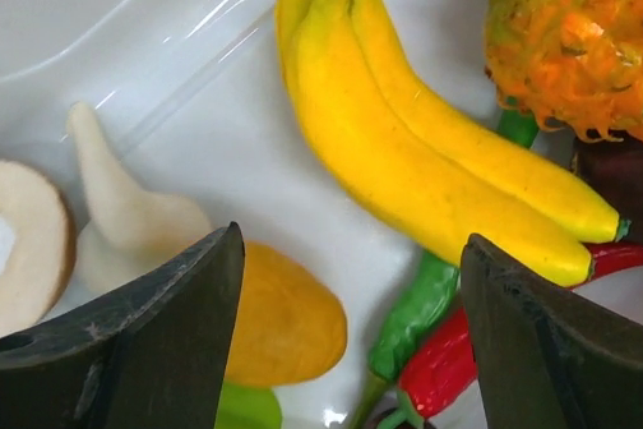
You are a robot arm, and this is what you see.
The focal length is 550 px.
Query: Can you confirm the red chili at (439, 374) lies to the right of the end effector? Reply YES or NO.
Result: YES.
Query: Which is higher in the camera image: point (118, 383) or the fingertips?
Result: The fingertips.
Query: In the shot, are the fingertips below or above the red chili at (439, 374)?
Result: Above.
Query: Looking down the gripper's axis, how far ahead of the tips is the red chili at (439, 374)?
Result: Roughly 0.011 m.
